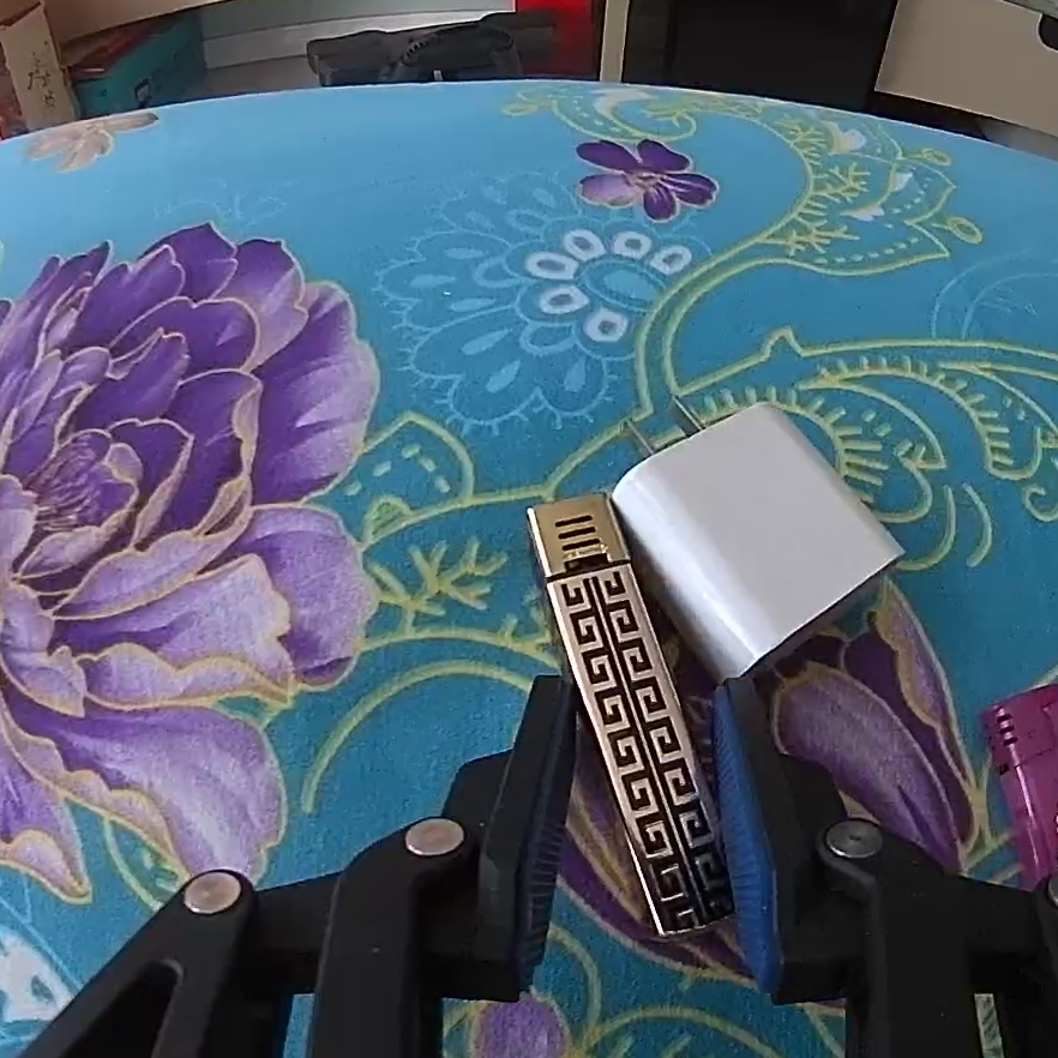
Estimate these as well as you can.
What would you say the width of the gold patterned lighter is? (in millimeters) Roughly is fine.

15 millimeters

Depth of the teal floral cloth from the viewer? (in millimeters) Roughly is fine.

137 millimeters

